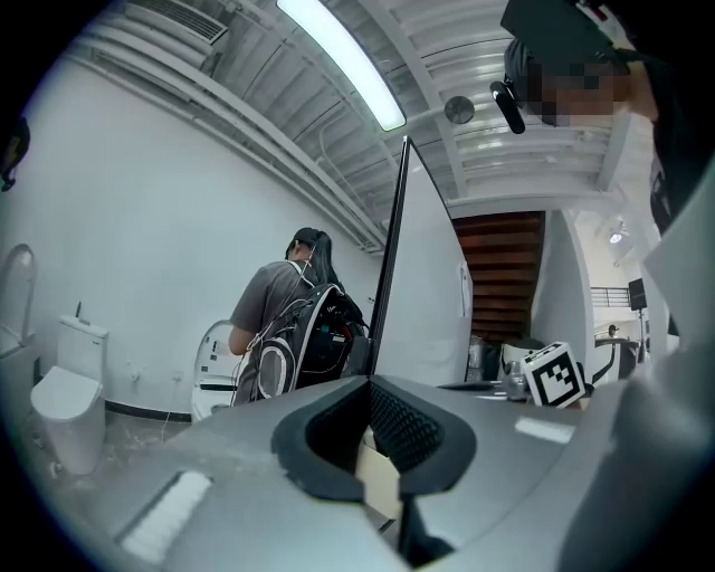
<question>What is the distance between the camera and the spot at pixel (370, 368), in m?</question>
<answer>0.23 m</answer>
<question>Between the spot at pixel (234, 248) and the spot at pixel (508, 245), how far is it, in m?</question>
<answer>2.92 m</answer>
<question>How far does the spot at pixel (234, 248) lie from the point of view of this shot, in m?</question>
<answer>1.24 m</answer>
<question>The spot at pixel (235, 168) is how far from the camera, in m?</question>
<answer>1.19 m</answer>
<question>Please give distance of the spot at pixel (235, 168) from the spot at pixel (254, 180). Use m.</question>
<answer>0.23 m</answer>
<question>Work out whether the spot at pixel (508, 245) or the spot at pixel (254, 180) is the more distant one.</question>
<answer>The spot at pixel (508, 245)</answer>
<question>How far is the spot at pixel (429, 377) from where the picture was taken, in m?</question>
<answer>0.43 m</answer>
